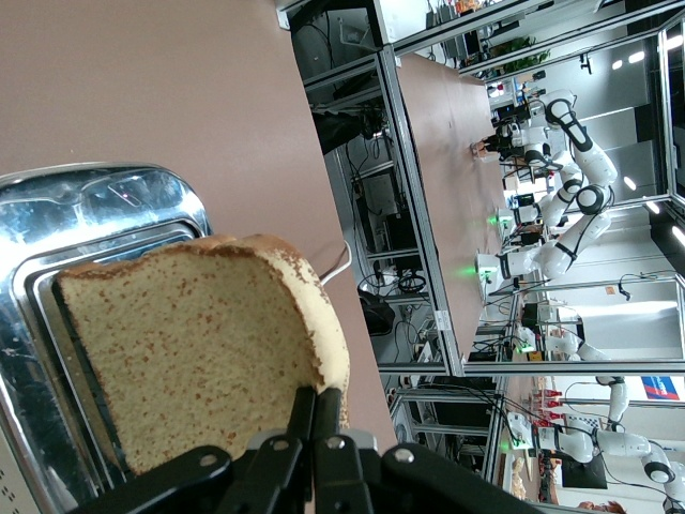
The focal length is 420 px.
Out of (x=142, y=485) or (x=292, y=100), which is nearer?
(x=142, y=485)

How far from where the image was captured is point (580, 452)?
80.08 inches

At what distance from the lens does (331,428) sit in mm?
127

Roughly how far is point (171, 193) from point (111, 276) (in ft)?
0.30

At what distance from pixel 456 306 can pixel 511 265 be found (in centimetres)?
56.9

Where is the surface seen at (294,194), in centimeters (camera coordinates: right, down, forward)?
(-8.6, -11.0, 71.1)

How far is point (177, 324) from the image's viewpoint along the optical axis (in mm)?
183

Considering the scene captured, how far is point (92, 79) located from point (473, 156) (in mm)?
2113

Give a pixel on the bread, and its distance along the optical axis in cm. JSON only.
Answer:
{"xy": [204, 347], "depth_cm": 17.9}

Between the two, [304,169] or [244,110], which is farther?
[304,169]

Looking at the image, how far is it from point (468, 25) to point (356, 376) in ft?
3.47

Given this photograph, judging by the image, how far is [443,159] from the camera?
1.67 m

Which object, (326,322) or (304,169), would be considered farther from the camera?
(304,169)

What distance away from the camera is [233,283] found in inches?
6.54

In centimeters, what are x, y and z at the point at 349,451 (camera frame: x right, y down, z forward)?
(0.1, 5.3, 11.3)

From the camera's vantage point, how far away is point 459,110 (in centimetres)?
209.5

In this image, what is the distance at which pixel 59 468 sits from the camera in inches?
7.59

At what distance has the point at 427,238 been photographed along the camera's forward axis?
4.662 feet
